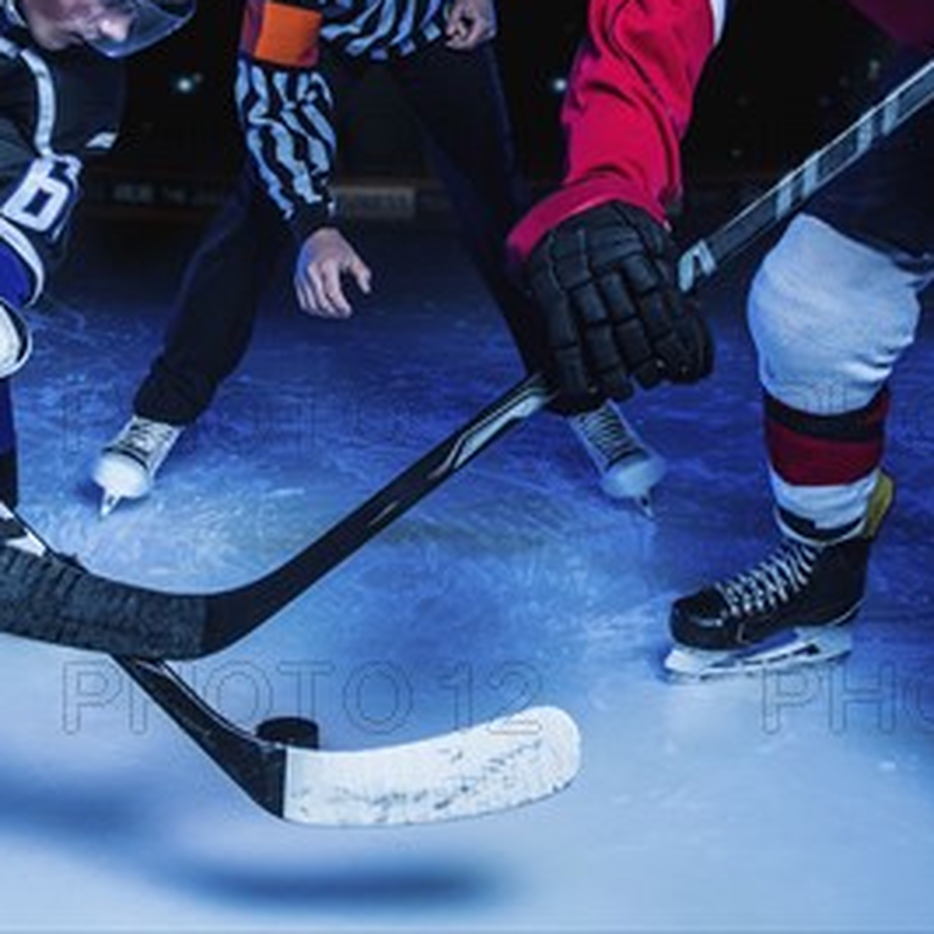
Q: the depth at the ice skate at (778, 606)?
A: 2.69 m.
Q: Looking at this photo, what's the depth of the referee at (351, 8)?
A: 3.36 m.
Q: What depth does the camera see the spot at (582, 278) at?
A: 2.22 m.
